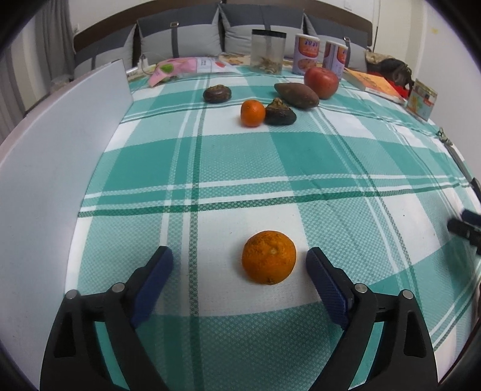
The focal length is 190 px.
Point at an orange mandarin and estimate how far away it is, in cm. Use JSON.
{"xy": [268, 256], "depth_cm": 9.6}
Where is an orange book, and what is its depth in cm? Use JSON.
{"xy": [374, 83], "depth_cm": 38.0}
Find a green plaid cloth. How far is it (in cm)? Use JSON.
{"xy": [300, 155], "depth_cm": 17.6}
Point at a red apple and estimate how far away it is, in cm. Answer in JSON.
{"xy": [320, 78], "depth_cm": 25.0}
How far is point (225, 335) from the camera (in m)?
0.085
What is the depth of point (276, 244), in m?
0.099
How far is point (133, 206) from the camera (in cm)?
14.0
